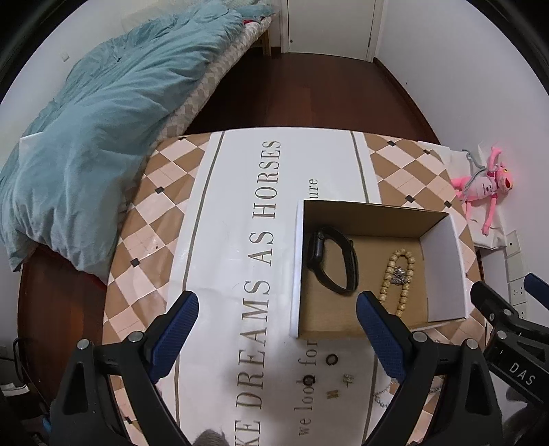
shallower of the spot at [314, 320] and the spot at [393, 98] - The spot at [314, 320]
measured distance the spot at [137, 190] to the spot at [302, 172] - 0.267 meters
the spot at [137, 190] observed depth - 0.289 meters
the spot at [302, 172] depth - 0.285 meters
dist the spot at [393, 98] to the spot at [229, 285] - 1.644 meters
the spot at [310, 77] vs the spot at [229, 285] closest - The spot at [229, 285]
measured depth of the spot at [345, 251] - 0.227 meters
